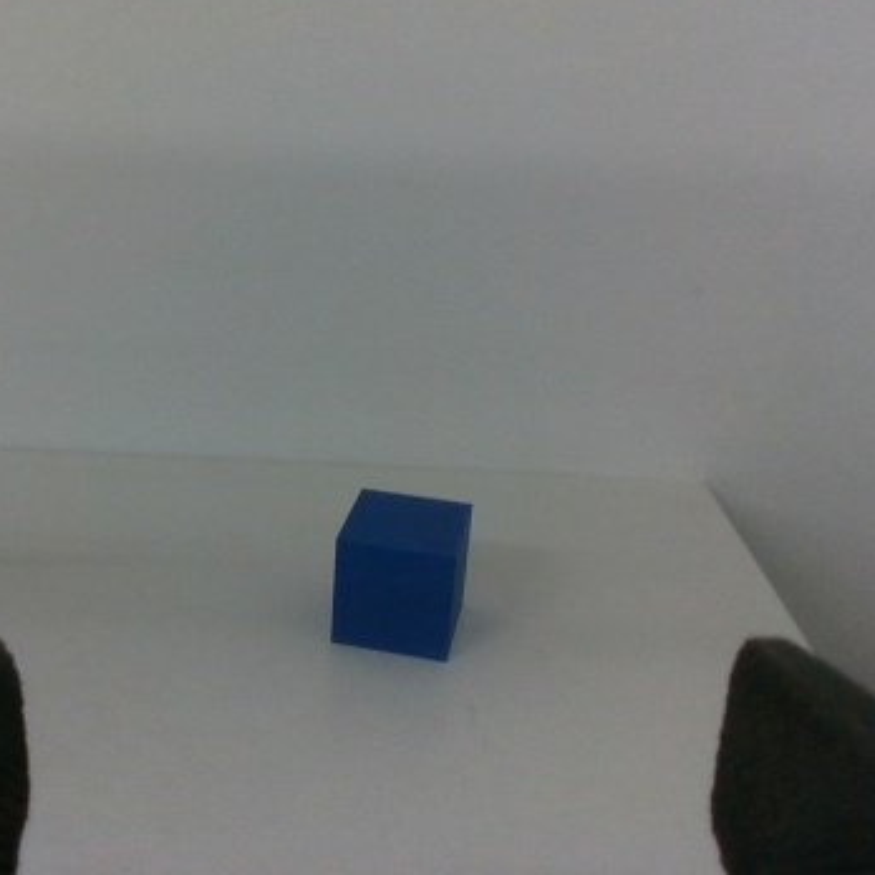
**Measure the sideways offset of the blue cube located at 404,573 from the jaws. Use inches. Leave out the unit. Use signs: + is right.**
+1.2

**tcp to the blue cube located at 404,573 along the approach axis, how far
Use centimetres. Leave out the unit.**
31.2

